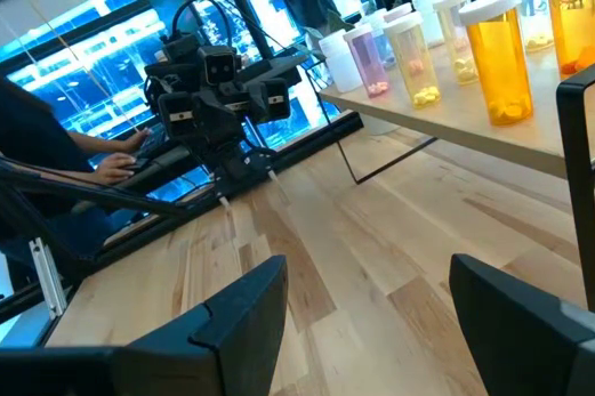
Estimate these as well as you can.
Operator: What advance is still needed to bring the fingertips level with the white cap @ (412, 21) in millimetres? Roughly is fine.
Robot: ~182 millimetres.
Operator: How far does the hand have to reach forward to get level with the yellow bottle @ (488, 17) in millimetres? Roughly is fine.
Robot: ~92 millimetres.
Operator: So is the white cap @ (412, 21) left of the fingers, or right of them?
Robot: Right.
Operator: Should the arm shift up or down, in the image from its camera, to be aimed at the yellow bottle @ (488, 17)?
Robot: Up.
Operator: Lateral shift needed to align the end effector with the yellow bottle @ (488, 17) in millimetres? Roughly is fine.
Robot: Right: 57 millimetres.
